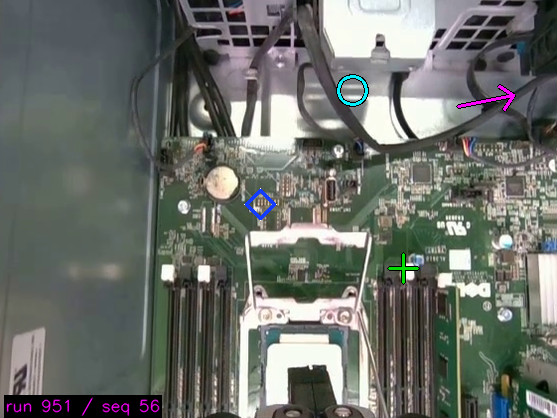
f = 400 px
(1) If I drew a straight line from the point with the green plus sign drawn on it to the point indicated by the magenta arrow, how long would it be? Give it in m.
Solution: about 0.120 metres
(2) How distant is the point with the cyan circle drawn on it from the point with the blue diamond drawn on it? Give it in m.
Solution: about 0.100 metres
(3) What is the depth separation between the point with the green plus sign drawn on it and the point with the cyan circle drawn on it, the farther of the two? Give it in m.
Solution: about 0.048 metres
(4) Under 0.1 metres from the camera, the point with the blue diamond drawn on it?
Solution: no
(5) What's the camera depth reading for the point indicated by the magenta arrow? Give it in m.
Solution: about 0.227 metres
